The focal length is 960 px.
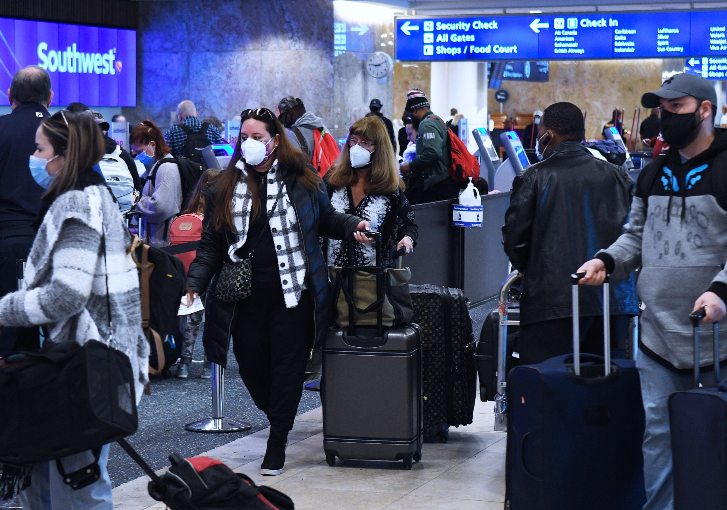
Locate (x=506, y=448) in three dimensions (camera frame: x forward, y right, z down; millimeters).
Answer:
(3326, 496, 671)

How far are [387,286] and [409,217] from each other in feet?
2.17

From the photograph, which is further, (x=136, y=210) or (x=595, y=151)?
(x=136, y=210)

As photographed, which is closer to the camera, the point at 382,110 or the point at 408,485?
the point at 408,485

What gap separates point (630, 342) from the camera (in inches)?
162

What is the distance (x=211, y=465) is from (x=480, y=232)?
6.11 m

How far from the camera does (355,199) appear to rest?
4.74 metres

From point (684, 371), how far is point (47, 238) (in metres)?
1.93

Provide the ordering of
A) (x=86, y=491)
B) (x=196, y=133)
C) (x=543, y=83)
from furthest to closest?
(x=543, y=83) → (x=196, y=133) → (x=86, y=491)

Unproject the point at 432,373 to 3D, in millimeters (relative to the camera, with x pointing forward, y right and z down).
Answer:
(4641, 334, 571)

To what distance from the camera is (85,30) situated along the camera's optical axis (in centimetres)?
1950

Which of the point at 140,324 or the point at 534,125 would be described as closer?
the point at 140,324

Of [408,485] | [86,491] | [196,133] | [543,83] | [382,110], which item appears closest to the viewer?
[86,491]

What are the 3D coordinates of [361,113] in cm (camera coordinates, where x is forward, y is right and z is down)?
(1739, -3, -257)

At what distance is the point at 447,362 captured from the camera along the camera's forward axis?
462 cm

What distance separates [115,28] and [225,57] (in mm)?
3108

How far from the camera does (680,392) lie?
2.71m

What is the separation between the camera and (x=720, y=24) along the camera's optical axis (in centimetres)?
1470

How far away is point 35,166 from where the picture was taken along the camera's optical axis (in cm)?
291

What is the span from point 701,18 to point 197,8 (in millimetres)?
8940

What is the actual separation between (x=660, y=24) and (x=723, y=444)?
13.5 meters

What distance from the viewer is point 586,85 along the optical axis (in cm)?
2892

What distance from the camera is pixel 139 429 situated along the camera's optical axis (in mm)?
5086
